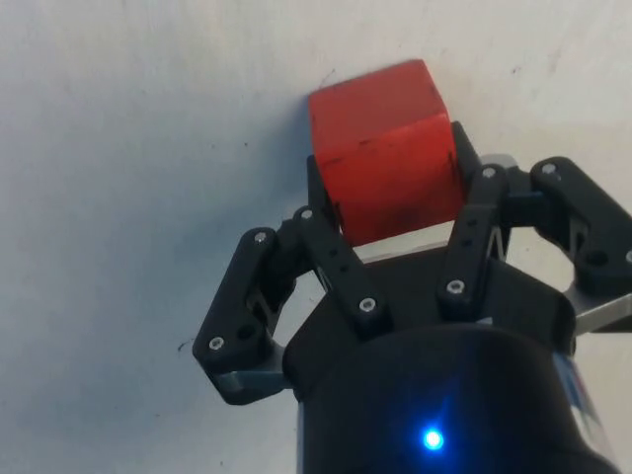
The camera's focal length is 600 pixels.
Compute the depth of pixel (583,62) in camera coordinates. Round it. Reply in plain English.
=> Pixel (583,62) sits about 26 cm away.
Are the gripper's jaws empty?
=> No, they are closed around an object.
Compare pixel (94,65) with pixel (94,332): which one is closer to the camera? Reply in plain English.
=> I'd say pixel (94,65).
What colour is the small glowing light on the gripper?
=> The glowing light is blue.
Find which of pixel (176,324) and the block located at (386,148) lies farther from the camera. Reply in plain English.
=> Pixel (176,324), by depth.
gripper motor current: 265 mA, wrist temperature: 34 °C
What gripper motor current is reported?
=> 265 mA
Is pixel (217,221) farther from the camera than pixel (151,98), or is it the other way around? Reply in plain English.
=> pixel (217,221)
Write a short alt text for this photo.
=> A robot gripper holds a block above a pale, scuffed surface.
